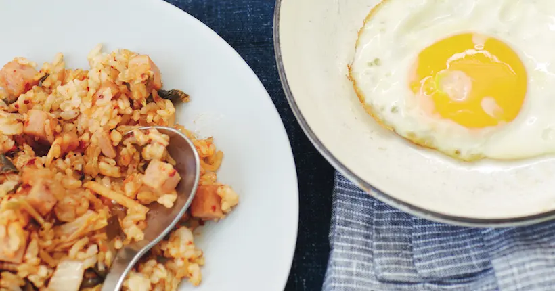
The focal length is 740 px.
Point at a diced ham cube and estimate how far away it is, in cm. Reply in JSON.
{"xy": [41, 197], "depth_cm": 24.0}
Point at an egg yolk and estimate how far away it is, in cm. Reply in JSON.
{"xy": [471, 80], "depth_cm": 27.6}
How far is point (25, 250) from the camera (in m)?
0.237
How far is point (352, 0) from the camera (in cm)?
29.6
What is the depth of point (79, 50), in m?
0.286
